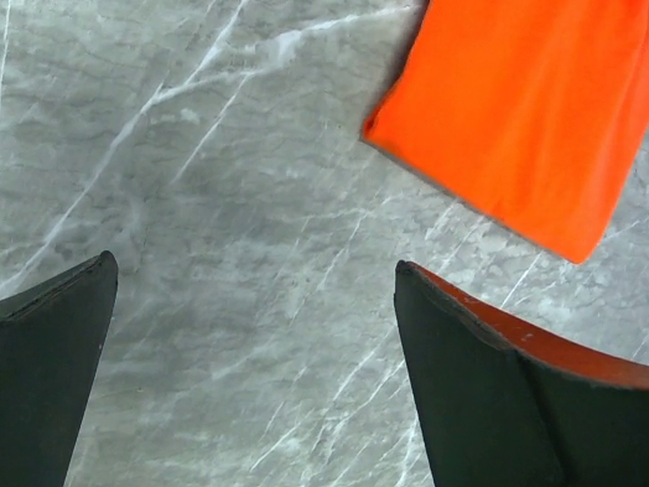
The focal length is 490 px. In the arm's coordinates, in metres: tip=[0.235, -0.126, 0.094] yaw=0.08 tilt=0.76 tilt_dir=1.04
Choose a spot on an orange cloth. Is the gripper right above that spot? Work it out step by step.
Orange cloth: at (520, 103)
Where the gripper would land: (172, 204)
Offset right in the picture: about 0.205 m
Offset up in the picture: about 0.043 m
Picture right, in the arm's axes = (cos(yaw), sin(yaw)) = (cos(0.08), sin(0.08)) = (0.997, 0.080)
Picture up, in the arm's axes = (-sin(yaw), cos(yaw)) = (-0.080, 0.997)
Move = offset right * picture right + offset up * picture up = 0.205 * (0.997, 0.080) + 0.043 * (-0.080, 0.997) = (0.201, 0.059) m
Target = tip + move = (0.235, -0.126) + (0.201, 0.059) = (0.436, -0.067) m
Length of the move = sqrt(0.201^2 + 0.059^2) = 0.209 m
Lined up (within 0.02 m)? 0.209 >= 0.02, so no
